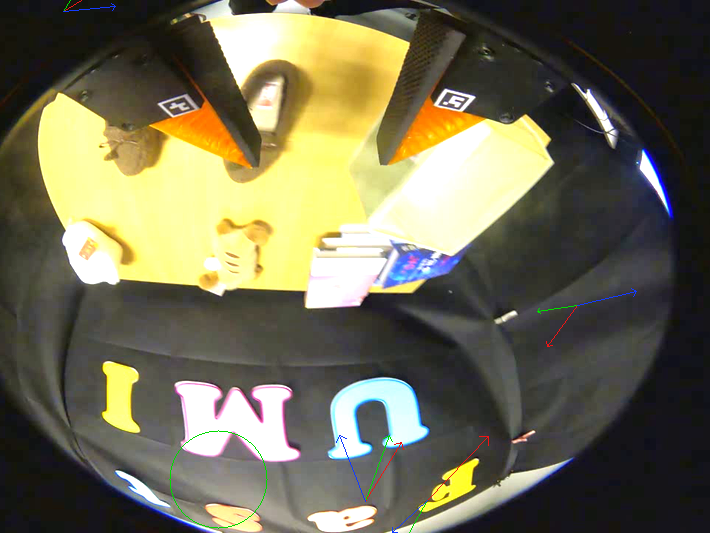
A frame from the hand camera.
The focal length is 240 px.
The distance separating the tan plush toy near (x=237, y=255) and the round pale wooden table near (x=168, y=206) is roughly 19.2cm.
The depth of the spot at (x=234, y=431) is 45.4cm.
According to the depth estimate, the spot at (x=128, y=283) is 59.6cm from the camera.
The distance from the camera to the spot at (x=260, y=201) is 43.5cm.
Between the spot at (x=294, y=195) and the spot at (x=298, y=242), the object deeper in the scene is the spot at (x=298, y=242).
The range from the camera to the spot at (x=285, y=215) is 48.3cm.
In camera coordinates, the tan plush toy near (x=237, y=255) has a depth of 46.2cm.
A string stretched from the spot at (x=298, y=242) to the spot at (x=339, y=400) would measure 53.9cm.
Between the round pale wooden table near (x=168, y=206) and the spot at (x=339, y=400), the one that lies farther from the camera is the spot at (x=339, y=400).
